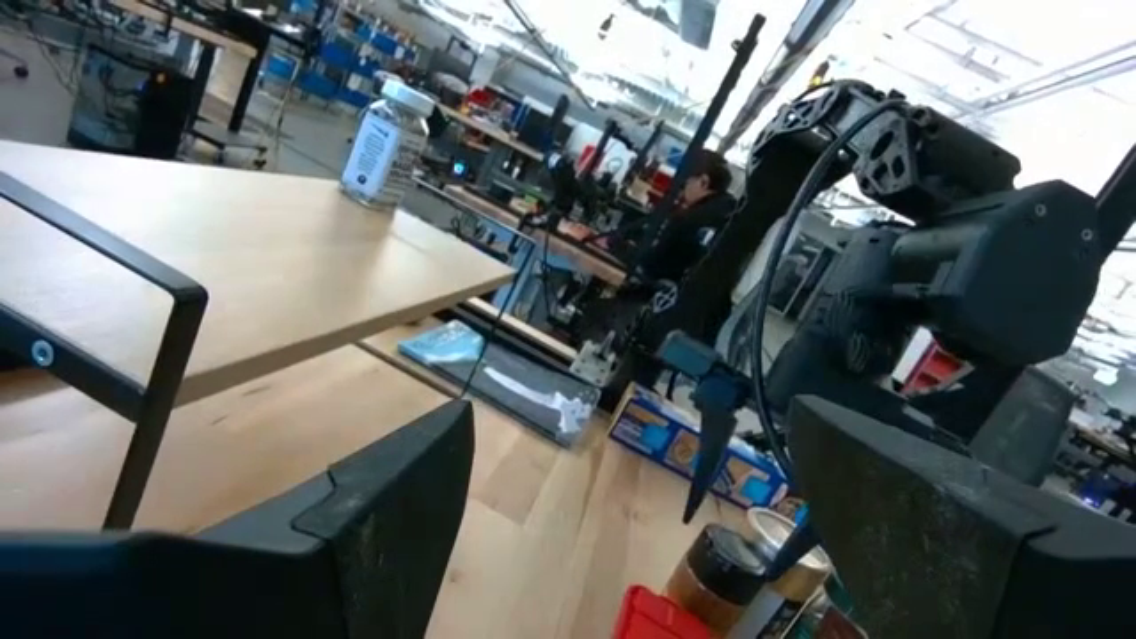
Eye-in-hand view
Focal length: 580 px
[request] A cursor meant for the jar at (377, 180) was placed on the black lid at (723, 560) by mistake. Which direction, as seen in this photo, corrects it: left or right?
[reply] Left.
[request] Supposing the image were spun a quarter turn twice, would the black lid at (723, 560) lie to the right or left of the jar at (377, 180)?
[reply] Left.
